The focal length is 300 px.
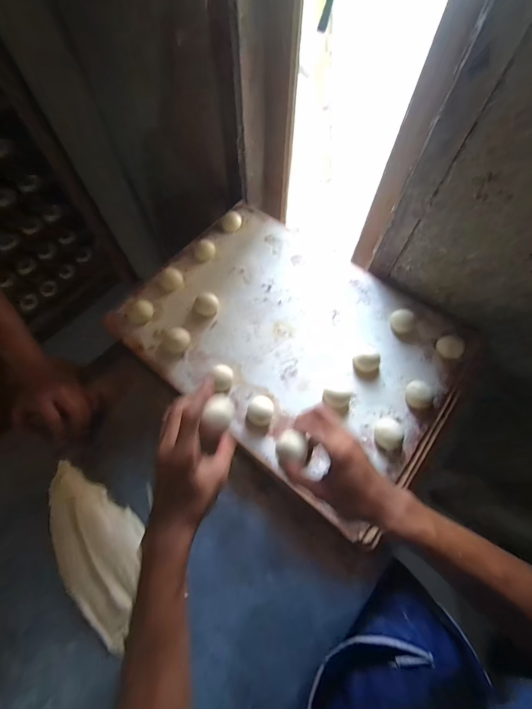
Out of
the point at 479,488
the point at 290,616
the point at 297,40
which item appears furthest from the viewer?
the point at 479,488

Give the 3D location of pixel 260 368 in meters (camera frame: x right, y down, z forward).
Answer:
(-0.009, 0.024, 0.525)

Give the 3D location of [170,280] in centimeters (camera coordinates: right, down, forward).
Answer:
(-19.2, -14.9, 59.5)

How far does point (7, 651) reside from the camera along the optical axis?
1.358ft

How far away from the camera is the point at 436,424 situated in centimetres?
48.6

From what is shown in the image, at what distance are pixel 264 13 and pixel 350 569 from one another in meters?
0.881

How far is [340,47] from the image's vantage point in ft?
1.599

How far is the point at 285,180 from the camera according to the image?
0.708 metres

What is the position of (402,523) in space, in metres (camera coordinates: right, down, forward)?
(0.139, 0.172, 0.300)

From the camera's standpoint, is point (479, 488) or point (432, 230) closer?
point (432, 230)

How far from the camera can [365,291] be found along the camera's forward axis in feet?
1.932

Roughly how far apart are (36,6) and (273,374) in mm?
1363

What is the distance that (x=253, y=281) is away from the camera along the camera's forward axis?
60.1 centimetres

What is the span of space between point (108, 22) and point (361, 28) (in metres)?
0.521

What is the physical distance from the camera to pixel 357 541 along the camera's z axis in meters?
0.419

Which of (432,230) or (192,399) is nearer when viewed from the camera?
(192,399)

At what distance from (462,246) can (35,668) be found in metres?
0.885

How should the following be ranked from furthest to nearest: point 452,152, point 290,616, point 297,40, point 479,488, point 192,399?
point 479,488 → point 297,40 → point 290,616 → point 452,152 → point 192,399

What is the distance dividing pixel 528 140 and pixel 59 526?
822 mm

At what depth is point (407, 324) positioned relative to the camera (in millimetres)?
541

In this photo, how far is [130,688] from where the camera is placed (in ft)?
0.831

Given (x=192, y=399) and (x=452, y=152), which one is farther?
(x=452, y=152)

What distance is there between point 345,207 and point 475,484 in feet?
3.052
